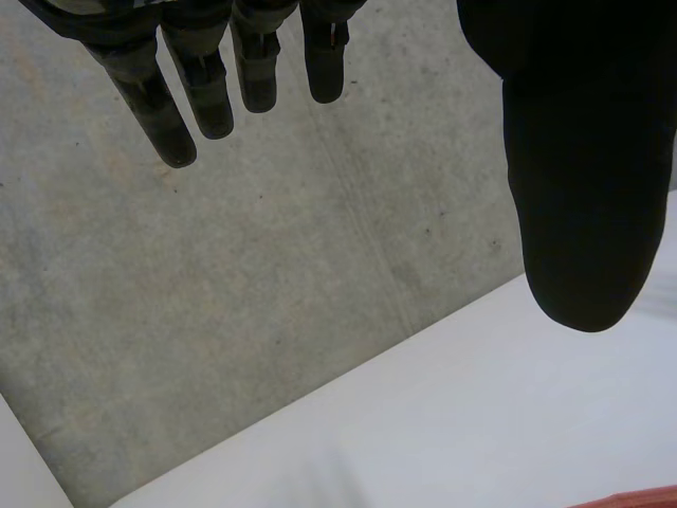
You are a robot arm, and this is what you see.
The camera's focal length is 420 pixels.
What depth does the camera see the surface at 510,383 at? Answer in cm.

51.7 centimeters.

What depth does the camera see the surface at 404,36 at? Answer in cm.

68.3 centimeters.

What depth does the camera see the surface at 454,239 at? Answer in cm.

73.4 centimeters.

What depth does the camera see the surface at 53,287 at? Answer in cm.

57.1 centimeters.

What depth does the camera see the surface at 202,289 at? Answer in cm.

62.5 centimeters.

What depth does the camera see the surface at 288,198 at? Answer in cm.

65.1 centimeters.

